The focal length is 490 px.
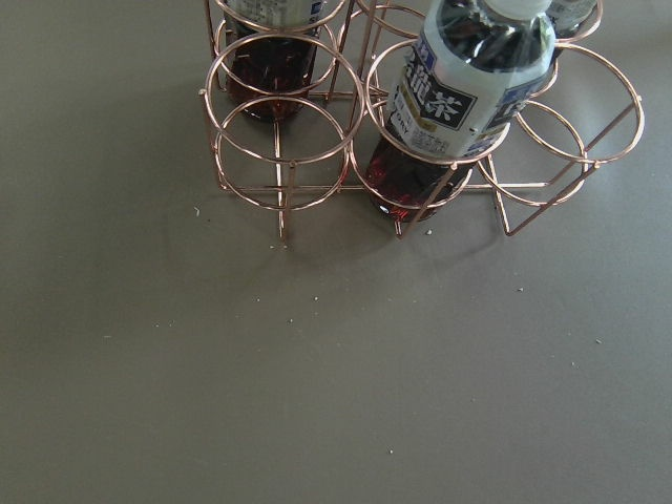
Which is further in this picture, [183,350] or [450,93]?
[183,350]

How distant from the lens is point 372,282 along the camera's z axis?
0.358 m

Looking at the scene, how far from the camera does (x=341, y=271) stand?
0.358 metres

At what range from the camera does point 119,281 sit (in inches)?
13.12

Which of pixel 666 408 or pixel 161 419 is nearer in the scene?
pixel 161 419

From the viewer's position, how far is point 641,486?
33.6 cm

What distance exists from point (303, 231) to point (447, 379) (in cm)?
14.8

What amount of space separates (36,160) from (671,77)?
565mm

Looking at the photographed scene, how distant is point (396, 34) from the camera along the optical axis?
40.2cm

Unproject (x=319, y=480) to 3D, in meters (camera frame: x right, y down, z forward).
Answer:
(-0.011, 0.142, 0.308)

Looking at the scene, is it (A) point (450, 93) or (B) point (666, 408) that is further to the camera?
(B) point (666, 408)

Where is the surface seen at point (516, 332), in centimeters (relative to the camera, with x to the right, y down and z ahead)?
(13.3, 5.7, 36.1)

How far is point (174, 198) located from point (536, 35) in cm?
25.9

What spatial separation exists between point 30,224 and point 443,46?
29.5cm

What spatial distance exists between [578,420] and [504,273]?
115mm

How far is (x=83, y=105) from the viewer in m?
0.374

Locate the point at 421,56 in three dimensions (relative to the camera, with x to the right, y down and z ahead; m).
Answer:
(0.039, -0.092, 0.227)

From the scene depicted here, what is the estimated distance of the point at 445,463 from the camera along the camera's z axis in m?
0.323

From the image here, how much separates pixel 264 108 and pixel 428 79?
177 mm

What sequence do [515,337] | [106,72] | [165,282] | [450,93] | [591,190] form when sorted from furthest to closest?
[591,190], [106,72], [515,337], [165,282], [450,93]

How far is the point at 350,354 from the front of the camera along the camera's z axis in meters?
0.339

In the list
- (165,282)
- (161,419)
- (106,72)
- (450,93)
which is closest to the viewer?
(450,93)

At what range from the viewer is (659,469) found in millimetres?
341
